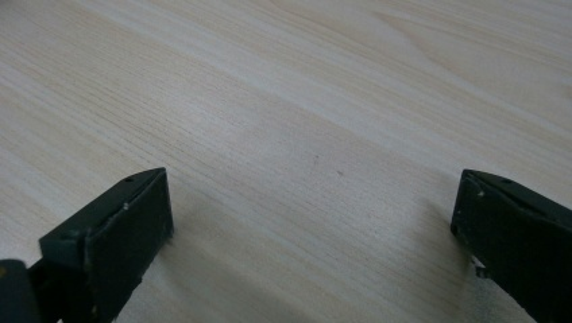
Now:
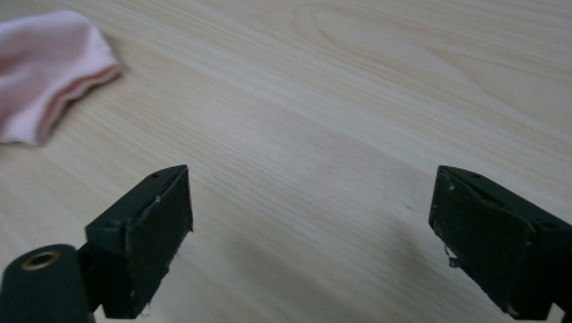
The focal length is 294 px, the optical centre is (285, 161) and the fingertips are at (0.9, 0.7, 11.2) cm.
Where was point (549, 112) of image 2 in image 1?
[486, 78]
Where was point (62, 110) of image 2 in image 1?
out of view
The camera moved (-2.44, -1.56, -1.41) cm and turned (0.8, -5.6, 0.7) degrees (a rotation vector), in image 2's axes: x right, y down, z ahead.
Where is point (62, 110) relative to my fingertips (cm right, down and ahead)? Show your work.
Match in image 1: out of view, so can't triangulate
Depth by eye ~ 16.3 cm
Right of the camera ~ -12.5 cm
Down from the camera ~ -2.9 cm
Offset = (right, down, depth) - fingertips = (-12.5, -2.9, 16.3) - (0.9, 0.7, 11.2) = (-13.4, -3.6, 5.1) cm
Is that point where the fingertips would close? no
